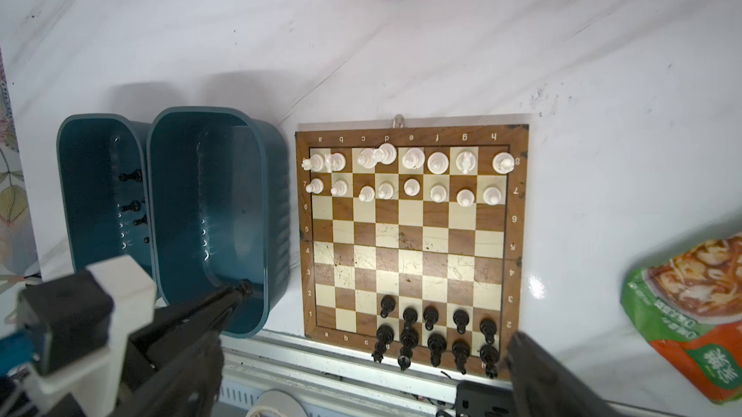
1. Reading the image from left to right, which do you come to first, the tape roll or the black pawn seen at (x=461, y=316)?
The tape roll
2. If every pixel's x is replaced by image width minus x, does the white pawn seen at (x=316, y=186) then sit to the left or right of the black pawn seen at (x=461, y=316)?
Right
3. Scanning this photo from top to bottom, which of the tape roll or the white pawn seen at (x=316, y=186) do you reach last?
The tape roll
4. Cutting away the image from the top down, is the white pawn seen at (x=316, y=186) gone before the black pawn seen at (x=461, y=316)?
Yes
